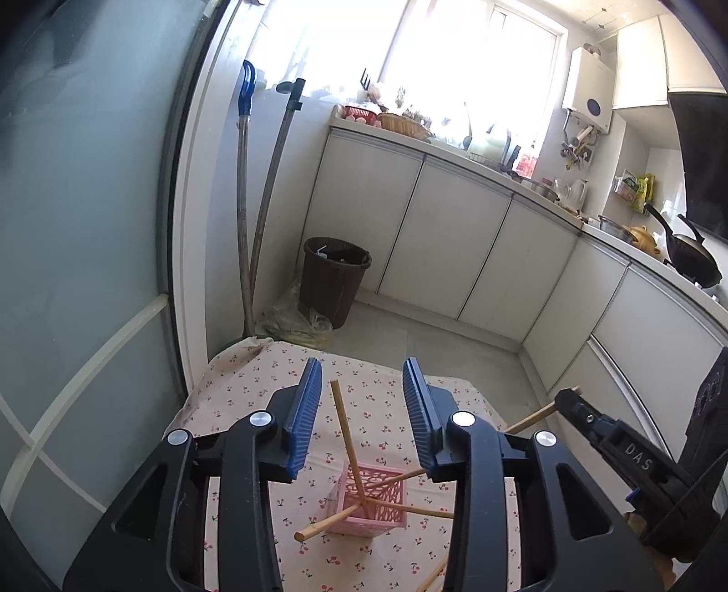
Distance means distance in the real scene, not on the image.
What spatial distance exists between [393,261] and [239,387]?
0.90 meters

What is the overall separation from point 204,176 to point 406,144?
0.90 meters

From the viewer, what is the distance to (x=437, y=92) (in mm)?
1374

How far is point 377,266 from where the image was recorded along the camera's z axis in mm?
1234

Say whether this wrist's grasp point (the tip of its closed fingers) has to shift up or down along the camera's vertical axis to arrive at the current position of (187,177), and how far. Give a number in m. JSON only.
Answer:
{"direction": "up", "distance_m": 0.170}

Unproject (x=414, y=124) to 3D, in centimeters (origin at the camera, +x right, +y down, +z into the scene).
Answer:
(21.6, -74.9, 103.6)

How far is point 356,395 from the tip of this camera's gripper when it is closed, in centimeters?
40.1

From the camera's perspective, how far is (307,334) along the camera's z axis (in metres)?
0.97

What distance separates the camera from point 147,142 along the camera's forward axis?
0.596ft

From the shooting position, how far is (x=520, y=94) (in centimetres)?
124.9

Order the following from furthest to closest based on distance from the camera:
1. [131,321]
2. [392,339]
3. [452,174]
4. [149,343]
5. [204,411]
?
[392,339] → [452,174] → [204,411] → [149,343] → [131,321]

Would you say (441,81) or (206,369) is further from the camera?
(441,81)

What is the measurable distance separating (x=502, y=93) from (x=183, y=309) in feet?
6.52

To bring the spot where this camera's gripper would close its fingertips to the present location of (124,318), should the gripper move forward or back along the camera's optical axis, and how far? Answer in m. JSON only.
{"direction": "forward", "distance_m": 0.099}

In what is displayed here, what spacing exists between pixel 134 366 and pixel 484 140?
1685mm

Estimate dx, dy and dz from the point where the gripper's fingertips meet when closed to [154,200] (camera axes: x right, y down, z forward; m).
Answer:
(-0.232, -0.142, 0.103)

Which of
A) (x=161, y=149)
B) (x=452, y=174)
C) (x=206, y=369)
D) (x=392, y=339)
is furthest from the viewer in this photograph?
(x=392, y=339)

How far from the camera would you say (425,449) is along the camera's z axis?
0.07 metres

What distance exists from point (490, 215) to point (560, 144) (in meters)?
0.96

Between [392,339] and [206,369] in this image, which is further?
[392,339]

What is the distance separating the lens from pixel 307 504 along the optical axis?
0.30 metres

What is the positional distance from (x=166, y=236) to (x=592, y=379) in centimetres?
119.9

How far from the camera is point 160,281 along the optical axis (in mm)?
287

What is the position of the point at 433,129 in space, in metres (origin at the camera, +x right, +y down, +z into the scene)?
(0.414, -1.007, 1.435)

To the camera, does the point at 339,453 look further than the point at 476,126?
No

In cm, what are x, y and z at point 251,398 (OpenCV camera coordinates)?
(-19.3, 17.2, 43.3)

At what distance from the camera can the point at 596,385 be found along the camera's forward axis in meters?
0.69
